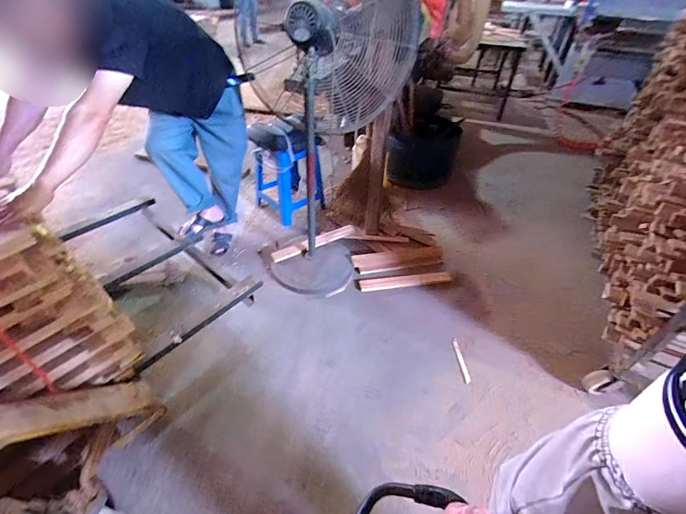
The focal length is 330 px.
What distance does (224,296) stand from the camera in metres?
1.713

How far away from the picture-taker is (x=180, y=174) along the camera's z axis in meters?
1.528

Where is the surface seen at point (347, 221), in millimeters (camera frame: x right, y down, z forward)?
(30, -241, 2228)

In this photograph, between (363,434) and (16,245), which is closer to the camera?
(16,245)

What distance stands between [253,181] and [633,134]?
2.357m

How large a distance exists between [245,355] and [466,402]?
93.5cm

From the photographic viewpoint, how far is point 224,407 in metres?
1.233

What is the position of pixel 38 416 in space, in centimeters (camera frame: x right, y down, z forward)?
(-71.9, 37.6, 77.6)

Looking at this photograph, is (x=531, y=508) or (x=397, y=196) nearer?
(x=531, y=508)

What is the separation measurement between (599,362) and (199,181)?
198.5cm

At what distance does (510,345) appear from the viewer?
1.568m

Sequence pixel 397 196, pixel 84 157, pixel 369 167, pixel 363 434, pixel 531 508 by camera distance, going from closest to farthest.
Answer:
pixel 531 508 < pixel 84 157 < pixel 363 434 < pixel 369 167 < pixel 397 196

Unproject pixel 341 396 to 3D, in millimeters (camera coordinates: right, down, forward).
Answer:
(-6, 564, 1327)

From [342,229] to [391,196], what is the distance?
61.8 centimetres

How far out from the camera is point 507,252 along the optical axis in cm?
229.6

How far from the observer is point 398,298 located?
1738mm

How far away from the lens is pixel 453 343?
5.117 feet

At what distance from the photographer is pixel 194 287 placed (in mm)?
1723

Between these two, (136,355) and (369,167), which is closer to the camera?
(136,355)

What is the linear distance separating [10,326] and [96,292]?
0.229m

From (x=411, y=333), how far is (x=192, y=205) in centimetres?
127.2

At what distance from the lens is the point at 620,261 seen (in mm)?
1467

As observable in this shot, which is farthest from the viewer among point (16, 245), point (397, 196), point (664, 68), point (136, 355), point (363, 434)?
point (397, 196)
